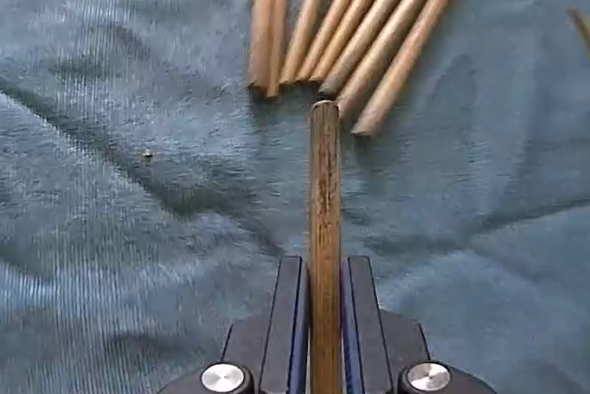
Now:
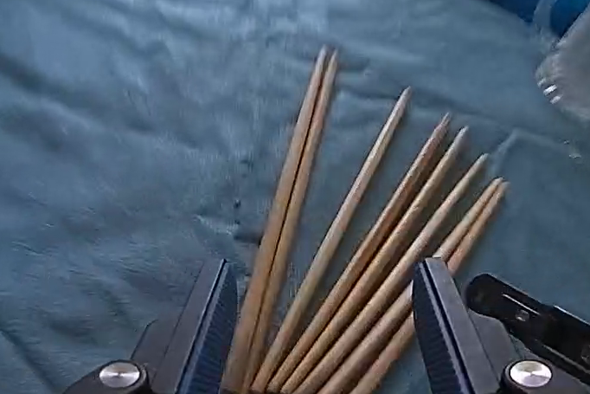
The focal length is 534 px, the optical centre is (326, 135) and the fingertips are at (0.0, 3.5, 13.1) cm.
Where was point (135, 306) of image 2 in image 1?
[143, 30]
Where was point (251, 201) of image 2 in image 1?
out of view
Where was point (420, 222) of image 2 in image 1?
out of view
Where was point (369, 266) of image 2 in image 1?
out of view
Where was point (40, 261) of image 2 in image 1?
[36, 17]
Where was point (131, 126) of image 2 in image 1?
out of view
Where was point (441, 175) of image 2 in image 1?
out of view
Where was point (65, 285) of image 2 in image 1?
[66, 30]
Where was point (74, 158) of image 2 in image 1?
out of view
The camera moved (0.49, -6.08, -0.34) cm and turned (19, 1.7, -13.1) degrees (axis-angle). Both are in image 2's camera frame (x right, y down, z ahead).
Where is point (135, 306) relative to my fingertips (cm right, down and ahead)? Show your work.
Match in image 1: (143, 30)
Lens distortion: too large to triangulate
Depth by eye ≈ 19.9 cm
Right of the camera ≈ -7.8 cm
Down from the camera ≈ 6.9 cm
Offset = (right, down, depth) − fingertips = (-7.8, 6.9, 19.9) − (0.0, 3.5, 13.1) = (-7.8, 3.4, 6.8) cm
If I closed now, would that point be between the fingertips? no
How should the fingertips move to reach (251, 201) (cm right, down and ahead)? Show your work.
Match in image 1: out of view, so can't triangulate
Depth by eye ≈ 26.0 cm
Right of the camera = (x − centre x) × depth ÷ focal length = (251 − 326) × 26.0 ÷ 534 = -3.7 cm
Down from the camera = (y − centre y) × depth ÷ focal length = (201 − 135) × 26.0 ÷ 534 = 3.2 cm
Offset = (right, down, depth) − fingertips = (-3.7, 3.2, 26.0) − (0.0, 3.5, 13.1) = (-3.7, -0.3, 12.9) cm
If I closed now, would that point be between the fingertips? no
